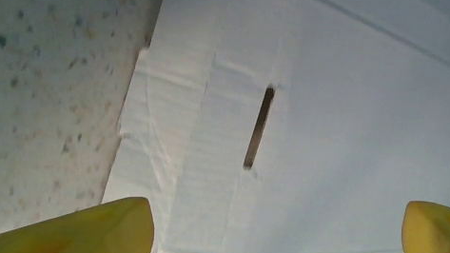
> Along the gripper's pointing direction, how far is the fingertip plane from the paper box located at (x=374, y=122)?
Roughly 0.111 metres.
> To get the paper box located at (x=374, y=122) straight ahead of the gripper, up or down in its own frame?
Move down.
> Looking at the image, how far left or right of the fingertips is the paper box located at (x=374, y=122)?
About 0.055 metres to the right.
